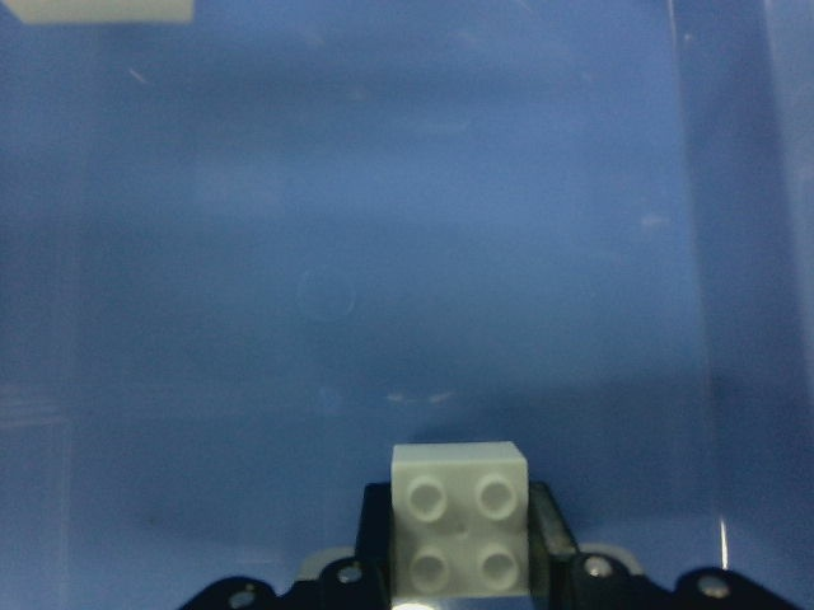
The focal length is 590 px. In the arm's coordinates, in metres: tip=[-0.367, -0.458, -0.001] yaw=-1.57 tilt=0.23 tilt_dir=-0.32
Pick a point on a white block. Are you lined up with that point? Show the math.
White block: pixel (459, 492)
Spot straight below the gripper: (456, 518)
Offset right in the picture: about -0.003 m
Offset up in the picture: about 0.013 m
Picture right, in the arm's axes = (cos(yaw), sin(yaw)) = (cos(-1.57), sin(-1.57)) = (0.001, -1.000)
Picture up, in the arm's axes = (-sin(yaw), cos(yaw)) = (1.000, 0.001)
Move = offset right * picture right + offset up * picture up = -0.003 * (0.001, -1.000) + 0.013 * (1.000, 0.001) = (0.013, 0.003) m
New position = tip + move = (-0.367, -0.458) + (0.013, 0.003) = (-0.354, -0.455) m
Distance to move = sqrt(0.013^2 + 0.003^2) = 0.013 m
Lined up (within 0.02 m)? 0.013 < 0.02, so yes
